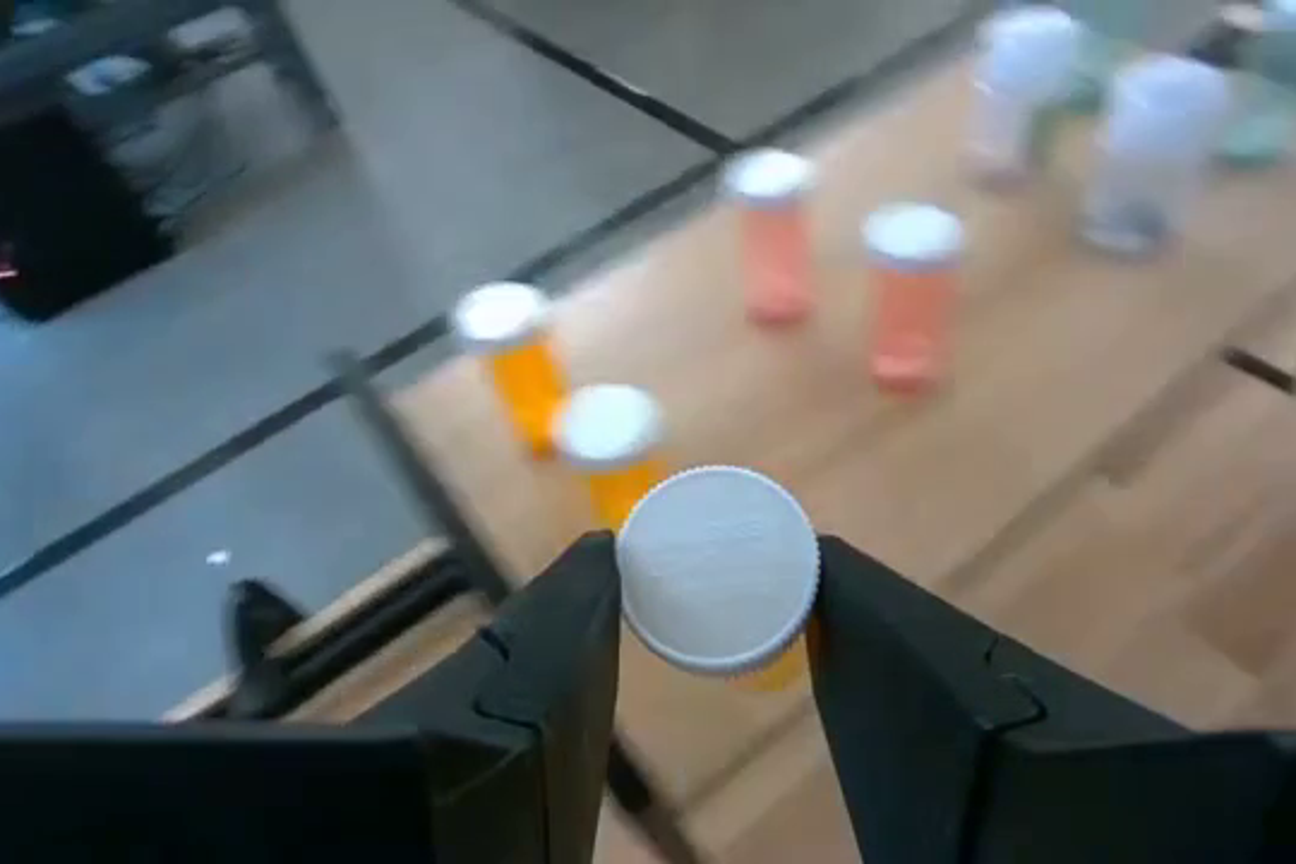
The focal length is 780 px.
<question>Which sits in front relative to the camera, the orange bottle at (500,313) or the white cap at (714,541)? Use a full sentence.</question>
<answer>Of the orange bottle at (500,313) and the white cap at (714,541), the lower depth value goes to the white cap.</answer>
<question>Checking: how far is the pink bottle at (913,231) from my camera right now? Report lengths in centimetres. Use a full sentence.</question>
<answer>The distance between the lens and the pink bottle at (913,231) is 24.7 cm.</answer>
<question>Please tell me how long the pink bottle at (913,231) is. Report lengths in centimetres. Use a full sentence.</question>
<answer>Tip to tip, the pink bottle at (913,231) measures about 6.2 cm.</answer>
